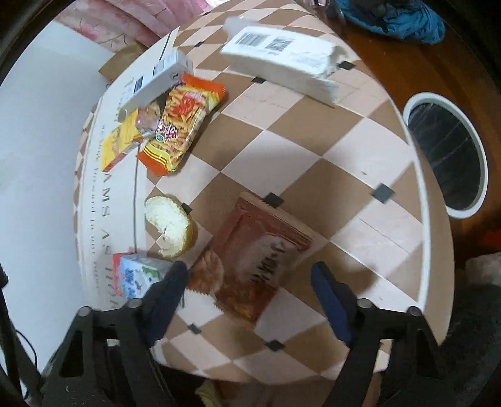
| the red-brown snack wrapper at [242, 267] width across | 5.9 cm |
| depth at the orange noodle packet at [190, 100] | 14.9 cm |
